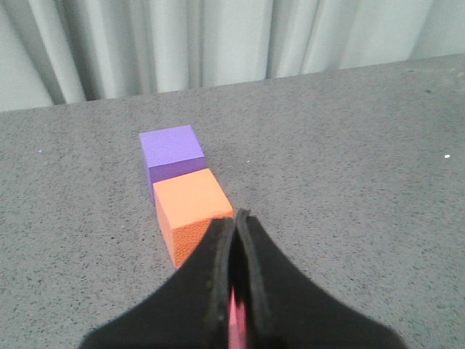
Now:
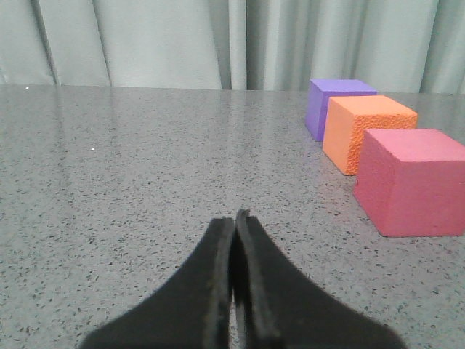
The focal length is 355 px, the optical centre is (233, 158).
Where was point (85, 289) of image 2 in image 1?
out of view
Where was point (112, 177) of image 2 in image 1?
out of view
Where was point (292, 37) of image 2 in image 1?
[124, 34]
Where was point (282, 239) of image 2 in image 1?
out of view
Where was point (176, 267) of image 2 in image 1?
out of view
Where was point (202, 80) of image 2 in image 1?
[24, 98]
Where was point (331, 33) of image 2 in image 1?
[167, 31]
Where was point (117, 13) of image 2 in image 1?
out of view
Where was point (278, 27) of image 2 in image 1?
[103, 29]
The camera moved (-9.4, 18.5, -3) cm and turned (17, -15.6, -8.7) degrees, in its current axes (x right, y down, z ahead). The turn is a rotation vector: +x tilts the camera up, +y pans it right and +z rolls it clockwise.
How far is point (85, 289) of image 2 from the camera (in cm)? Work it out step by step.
Match in image 1: out of view, so can't triangulate
Depth ≈ 20.3 cm
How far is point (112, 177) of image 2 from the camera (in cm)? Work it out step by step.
Match in image 1: out of view, so can't triangulate
Depth ≈ 32.6 cm
